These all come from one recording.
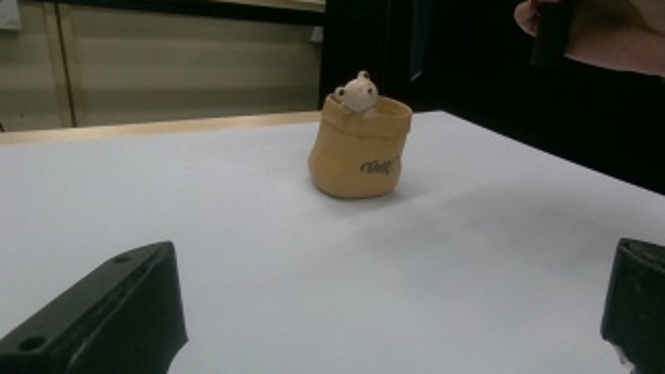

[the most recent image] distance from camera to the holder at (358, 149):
0.358 m
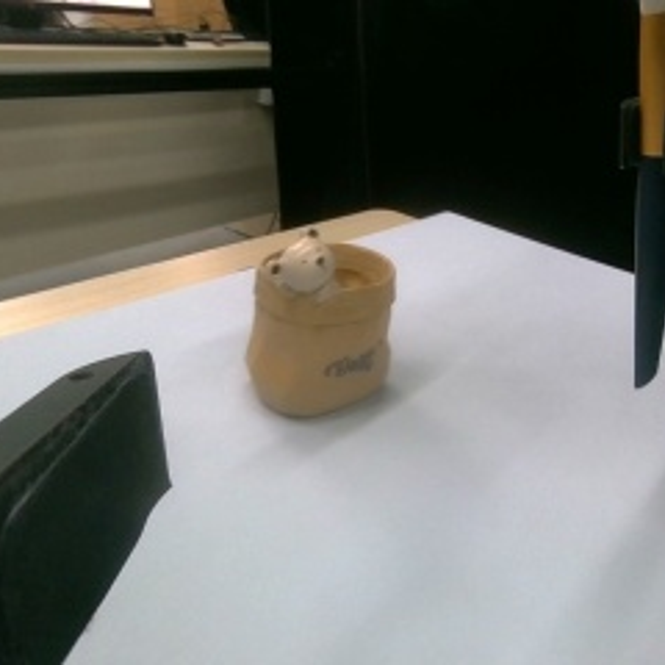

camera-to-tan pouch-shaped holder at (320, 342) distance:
0.309 m
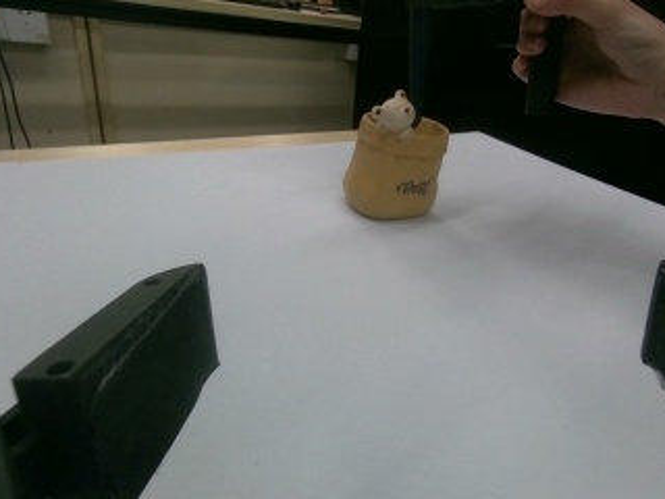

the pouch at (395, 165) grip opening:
0.071 m
